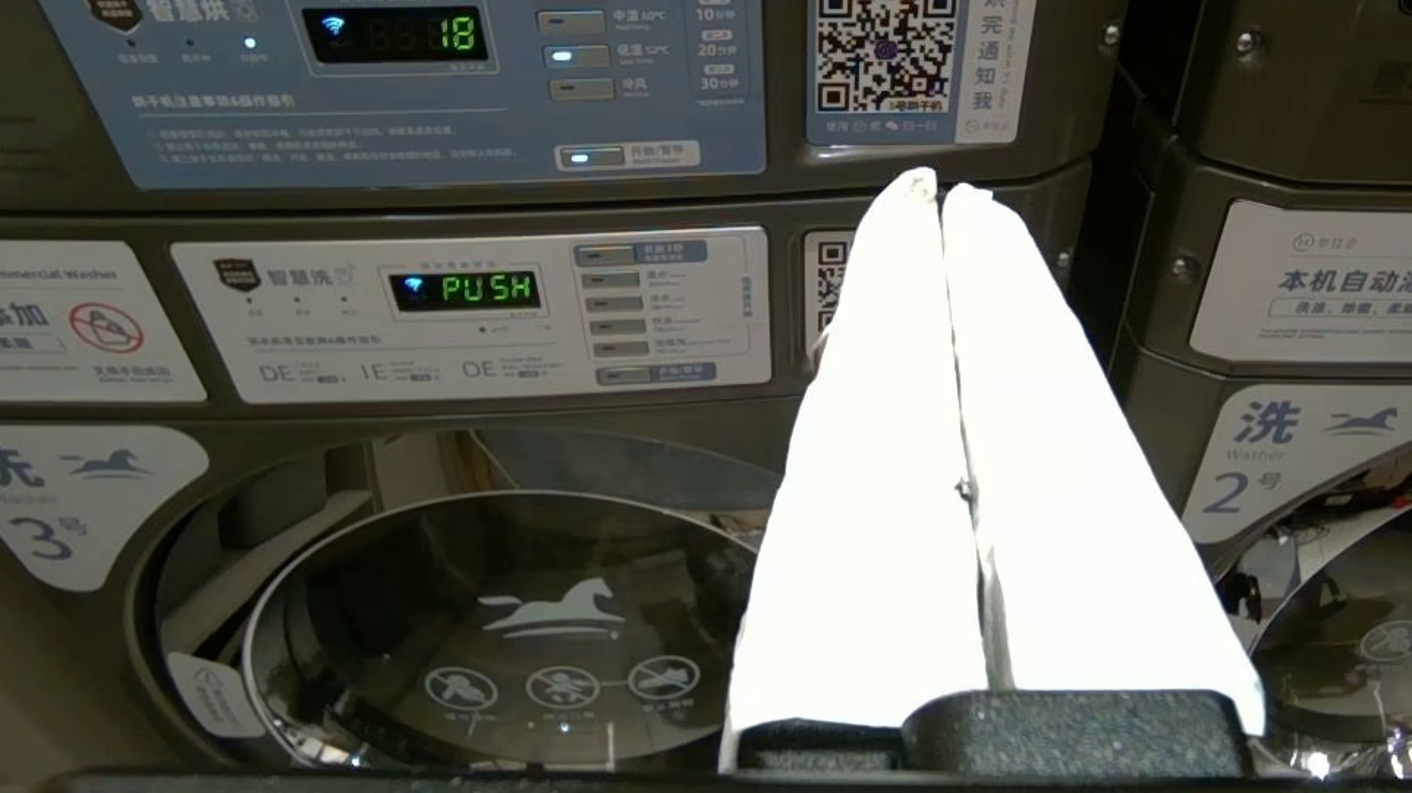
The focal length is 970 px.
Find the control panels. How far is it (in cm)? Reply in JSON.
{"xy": [396, 69], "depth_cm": 39.3}
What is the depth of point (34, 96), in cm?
39.4
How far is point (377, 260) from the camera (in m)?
0.450
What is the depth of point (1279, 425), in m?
0.580
